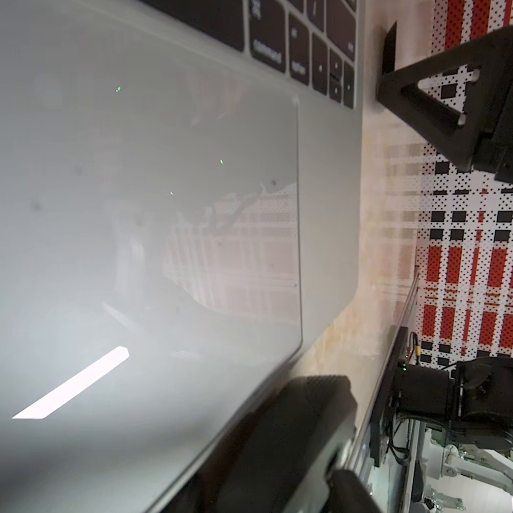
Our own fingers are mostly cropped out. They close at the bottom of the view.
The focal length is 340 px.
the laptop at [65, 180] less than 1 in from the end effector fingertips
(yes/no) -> No.
